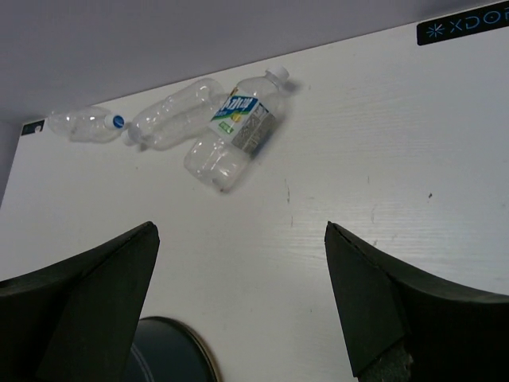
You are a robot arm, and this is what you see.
<question>Which way would you flick the black label seen at (488, 17), right or left from the camera's view, to widen its gap to the bottle seen at (242, 123)?</question>
<answer>right</answer>
<question>A lid slides in horizontally and hides the bottle seen at (242, 123) only after hiding the black label seen at (488, 17). From which side of the image does it enter: right or left?</question>
<answer>right</answer>
